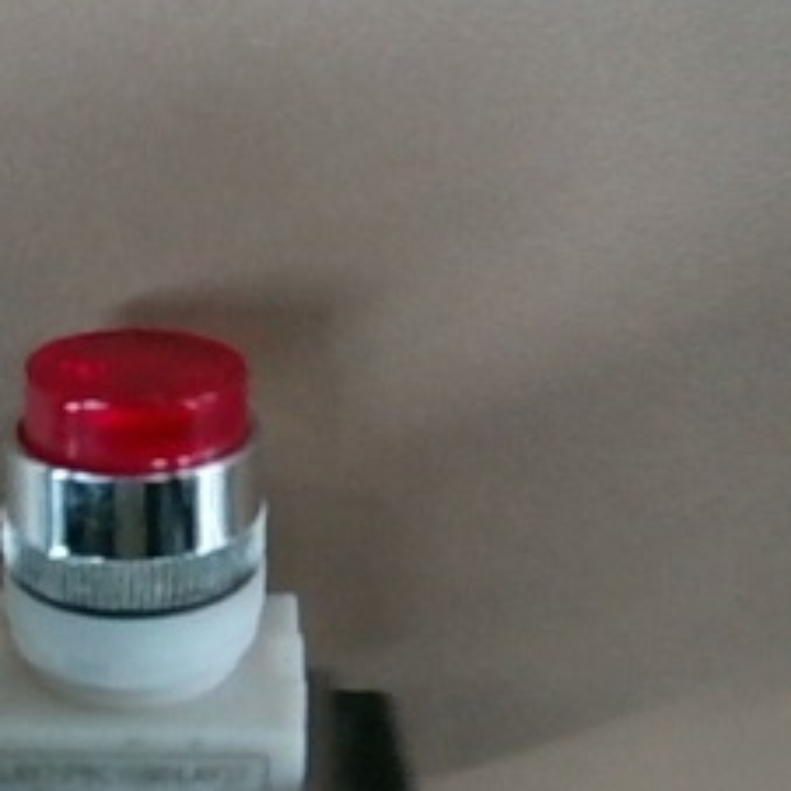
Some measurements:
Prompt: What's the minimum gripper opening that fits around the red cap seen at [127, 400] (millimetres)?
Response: 22mm

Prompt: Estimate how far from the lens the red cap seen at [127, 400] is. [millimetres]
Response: 132mm

